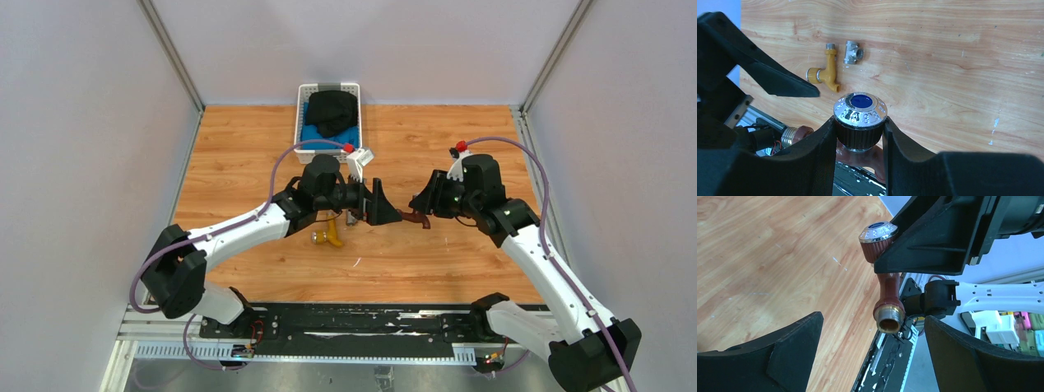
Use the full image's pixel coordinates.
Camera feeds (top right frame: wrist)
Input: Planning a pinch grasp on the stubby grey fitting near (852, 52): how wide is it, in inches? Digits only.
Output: 1.4
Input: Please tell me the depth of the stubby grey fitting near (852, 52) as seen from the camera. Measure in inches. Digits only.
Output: 13.8
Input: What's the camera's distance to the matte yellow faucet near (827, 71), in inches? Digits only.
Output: 15.5
